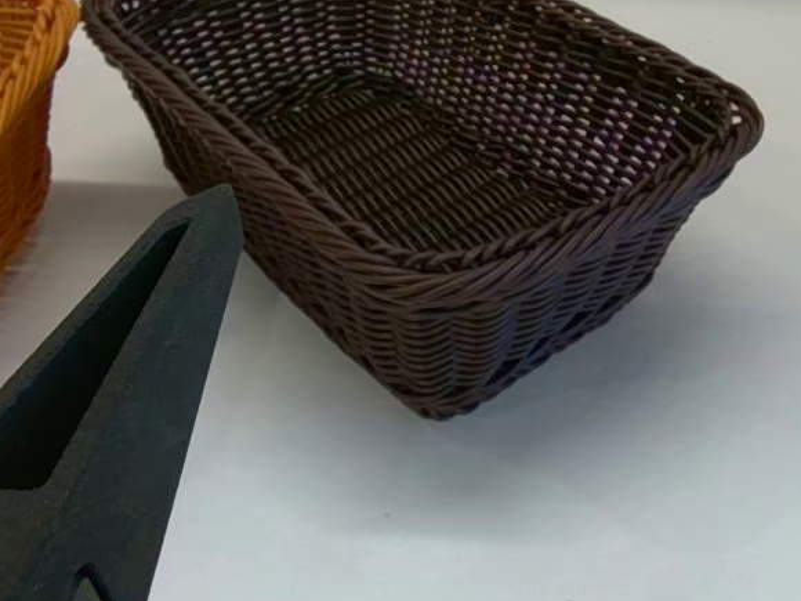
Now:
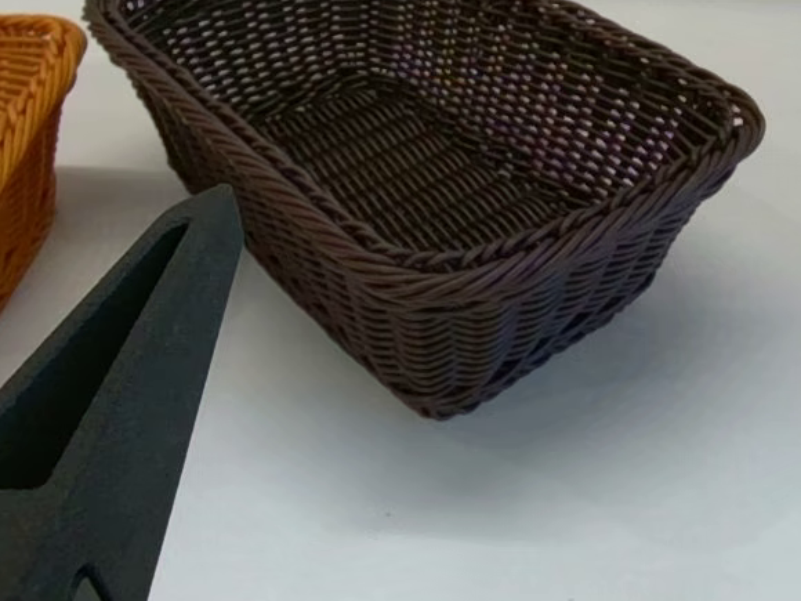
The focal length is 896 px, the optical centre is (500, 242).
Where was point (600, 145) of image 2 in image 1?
[598, 144]
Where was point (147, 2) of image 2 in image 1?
[142, 2]
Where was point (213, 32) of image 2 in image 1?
[208, 32]
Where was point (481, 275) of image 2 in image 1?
[481, 275]
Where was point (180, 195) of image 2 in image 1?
[178, 196]
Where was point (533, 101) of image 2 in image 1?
[531, 100]
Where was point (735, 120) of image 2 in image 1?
[733, 119]
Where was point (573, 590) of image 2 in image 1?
[572, 591]
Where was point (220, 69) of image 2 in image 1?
[216, 70]
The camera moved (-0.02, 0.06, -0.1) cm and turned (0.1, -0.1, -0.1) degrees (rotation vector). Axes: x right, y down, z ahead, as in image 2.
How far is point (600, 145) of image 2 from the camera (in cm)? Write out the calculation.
Same point in image 1: (598, 144)
Lens distortion: small
Without the rotation = (598, 144) rotated by (-0.1, 0.1, 0.1) degrees = (600, 146)
Disparity in y = 146 - 145 = 1 px, too small to triangulate
Depth by eye ≈ 45.5 cm
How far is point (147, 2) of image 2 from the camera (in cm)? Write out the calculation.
Same point in image 1: (142, 2)
Lens distortion: small
Without the rotation = (142, 2) rotated by (-0.1, 0.1, 0.1) degrees = (144, 3)
Disparity in x = 144 - 147 = -3 px, too small to triangulate
Depth by eye ≈ 48.0 cm
